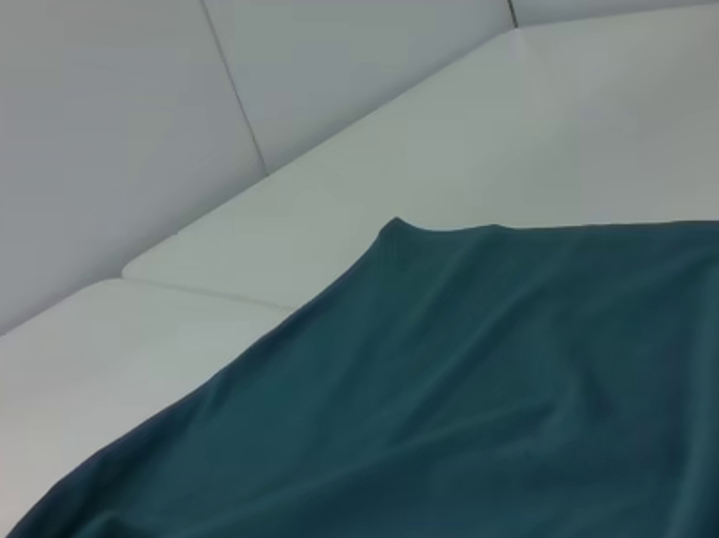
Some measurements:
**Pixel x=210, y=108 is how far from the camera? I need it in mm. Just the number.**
1031

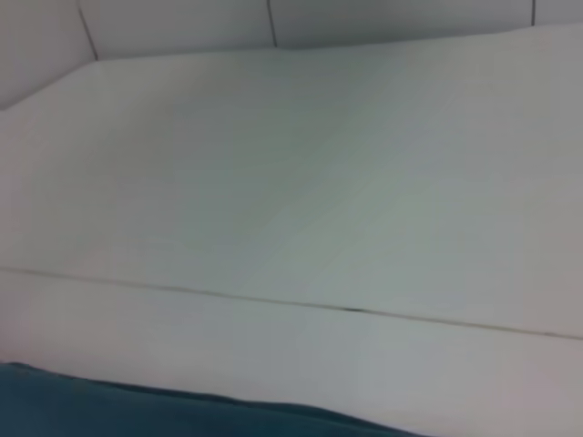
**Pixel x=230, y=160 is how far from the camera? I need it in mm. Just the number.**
600

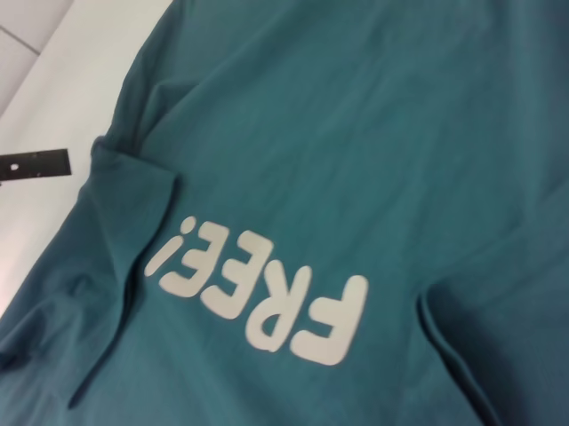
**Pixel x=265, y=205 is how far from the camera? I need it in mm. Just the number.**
337

